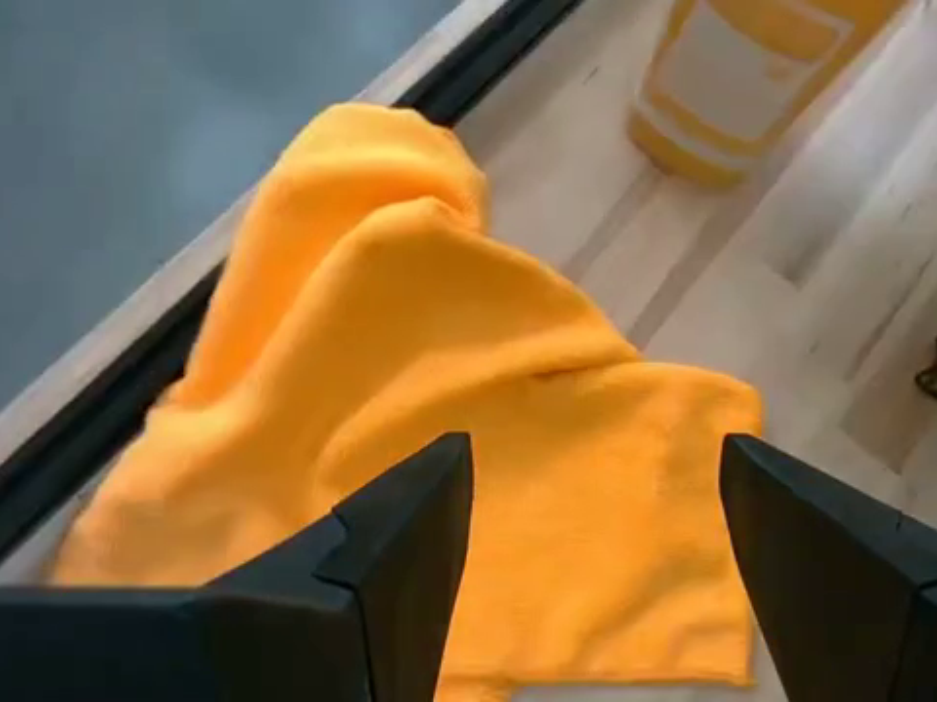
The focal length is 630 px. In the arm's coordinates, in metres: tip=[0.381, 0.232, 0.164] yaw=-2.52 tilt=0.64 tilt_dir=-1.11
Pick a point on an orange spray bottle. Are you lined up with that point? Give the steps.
Orange spray bottle: at (738, 88)
Going straight down, the gripper lands at: (531, 510)
Error right in the picture ≈ 0.079 m
Error up in the picture ≈ 0.164 m
Picture right, in the arm's axes = (cos(yaw), sin(yaw)) = (cos(-2.52), sin(-2.52)) = (-0.813, -0.582)
Picture up, in the arm's axes = (-sin(yaw), cos(yaw)) = (0.582, -0.813)
Move = error right × picture right + error up × picture up = 0.079 × (-0.813, -0.582) + 0.164 × (0.582, -0.813) = (0.031, -0.179) m
Goal = tip + move = (0.381, 0.232) + (0.031, -0.179) = (0.412, 0.053) m
Distance to move = √(0.031² + (-0.179)²) = 0.182 m
Lined up (within 0.02 m)? 0.182 ≥ 0.02, so no
